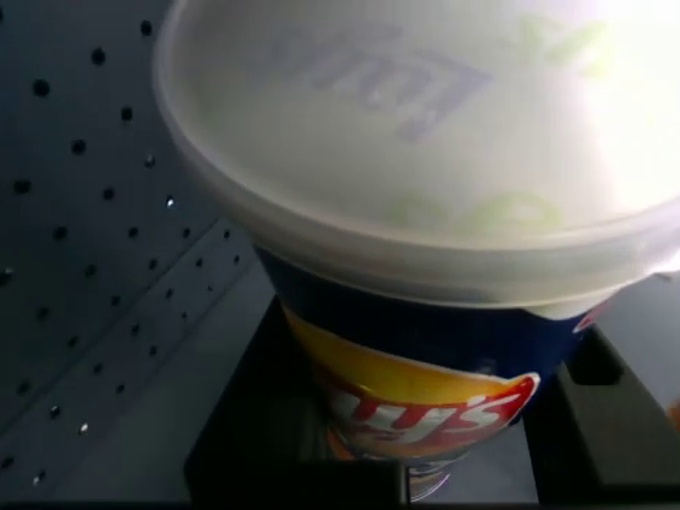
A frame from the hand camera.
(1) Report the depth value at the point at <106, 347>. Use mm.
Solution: Depth: 254 mm.
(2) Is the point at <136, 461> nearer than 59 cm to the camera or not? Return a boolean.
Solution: True
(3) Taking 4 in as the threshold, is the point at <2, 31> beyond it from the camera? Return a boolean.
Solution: True
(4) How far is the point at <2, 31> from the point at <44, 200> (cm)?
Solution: Best guess: 6.4 cm.
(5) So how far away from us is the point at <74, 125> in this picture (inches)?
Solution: The point at <74, 125> sits about 8.1 in away.
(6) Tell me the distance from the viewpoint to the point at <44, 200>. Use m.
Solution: About 0.205 m from the camera.
